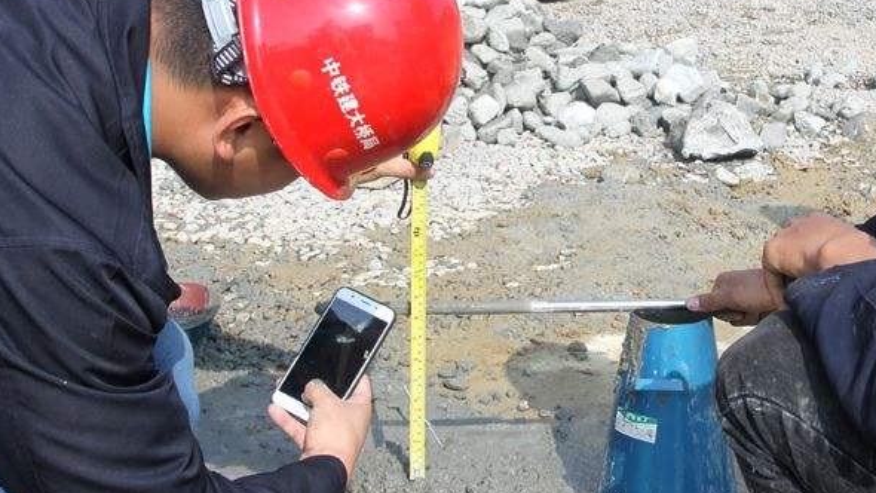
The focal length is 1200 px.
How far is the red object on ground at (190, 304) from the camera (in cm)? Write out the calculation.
Edge pixels: (203, 284), (182, 330)
Real size ≈ 14.1 cm
Apparent size = √((203 - 182)² + (330 - 284)²) = 51 px
Depth = focal length · real size / apparent size = 1200 · 14.1 / 51 = 331.8 cm
